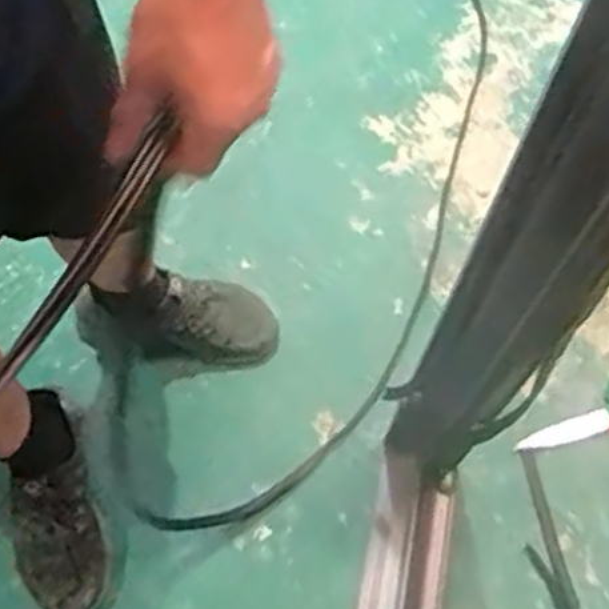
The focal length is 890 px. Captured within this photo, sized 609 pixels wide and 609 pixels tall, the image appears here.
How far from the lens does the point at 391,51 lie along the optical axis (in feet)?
4.800

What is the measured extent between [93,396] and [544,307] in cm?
72.1

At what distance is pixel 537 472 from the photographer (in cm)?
120.0

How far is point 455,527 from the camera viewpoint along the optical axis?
3.878 ft

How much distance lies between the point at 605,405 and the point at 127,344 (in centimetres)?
64.8

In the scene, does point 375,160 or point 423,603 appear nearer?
point 423,603

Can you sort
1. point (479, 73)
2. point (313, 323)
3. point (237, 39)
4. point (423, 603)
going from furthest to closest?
point (479, 73), point (313, 323), point (423, 603), point (237, 39)

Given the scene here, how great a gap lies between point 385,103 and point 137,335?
0.549m

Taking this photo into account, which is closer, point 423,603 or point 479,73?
point 423,603

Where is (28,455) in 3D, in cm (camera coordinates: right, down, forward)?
(-33.0, 17.5, 109.8)

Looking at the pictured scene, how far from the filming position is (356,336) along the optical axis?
127.2 centimetres

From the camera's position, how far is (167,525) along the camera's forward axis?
1.113 metres

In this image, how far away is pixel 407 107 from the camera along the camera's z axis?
142.7cm

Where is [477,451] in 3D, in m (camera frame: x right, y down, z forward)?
(0.222, 0.182, 1.207)

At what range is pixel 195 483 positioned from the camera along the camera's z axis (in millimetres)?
1183

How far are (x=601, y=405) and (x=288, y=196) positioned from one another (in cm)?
52.4

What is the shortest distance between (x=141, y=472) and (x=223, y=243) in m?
0.342

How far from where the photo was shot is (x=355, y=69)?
4.759 ft

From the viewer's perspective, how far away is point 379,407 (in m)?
1.204

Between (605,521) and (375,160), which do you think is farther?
(375,160)

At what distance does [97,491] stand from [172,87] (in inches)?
31.12

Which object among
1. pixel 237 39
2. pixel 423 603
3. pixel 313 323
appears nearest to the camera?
pixel 237 39

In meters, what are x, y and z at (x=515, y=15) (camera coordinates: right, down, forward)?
(0.363, -0.497, 1.488)
